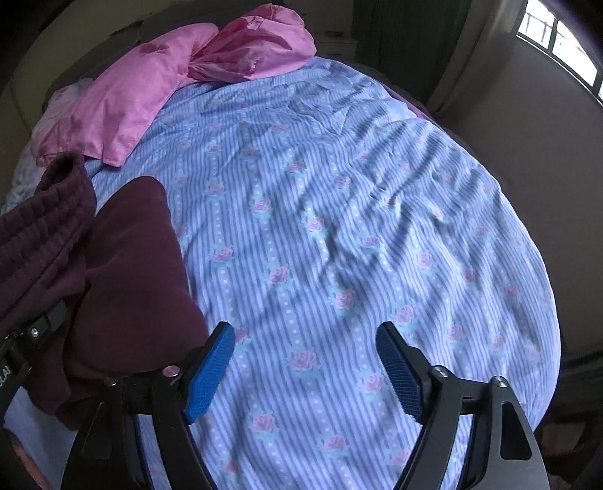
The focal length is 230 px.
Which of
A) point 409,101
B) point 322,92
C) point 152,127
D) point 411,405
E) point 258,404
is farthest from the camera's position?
point 409,101

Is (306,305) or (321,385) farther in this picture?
(306,305)

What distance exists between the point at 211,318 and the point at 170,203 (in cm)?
15.9

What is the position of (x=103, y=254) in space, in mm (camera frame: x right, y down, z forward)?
(-174, -4, 146)

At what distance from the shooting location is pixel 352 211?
0.246 meters

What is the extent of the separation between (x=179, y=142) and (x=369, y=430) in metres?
0.448

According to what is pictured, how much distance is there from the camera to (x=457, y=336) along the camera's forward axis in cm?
18.4

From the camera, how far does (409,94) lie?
106.5 cm

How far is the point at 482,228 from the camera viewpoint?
22.3 cm

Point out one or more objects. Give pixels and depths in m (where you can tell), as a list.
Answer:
- pants (124,271): 0.146 m
- window (558,42)

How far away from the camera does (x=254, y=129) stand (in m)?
0.302

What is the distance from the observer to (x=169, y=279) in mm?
157

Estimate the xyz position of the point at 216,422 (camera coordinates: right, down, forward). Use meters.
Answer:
(-0.079, 0.147, 0.161)

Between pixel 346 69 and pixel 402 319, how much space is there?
586 millimetres

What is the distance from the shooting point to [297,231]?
235 millimetres

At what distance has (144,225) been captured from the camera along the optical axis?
6.63 inches

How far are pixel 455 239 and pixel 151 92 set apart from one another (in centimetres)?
55.7

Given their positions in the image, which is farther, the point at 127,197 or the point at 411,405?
the point at 127,197
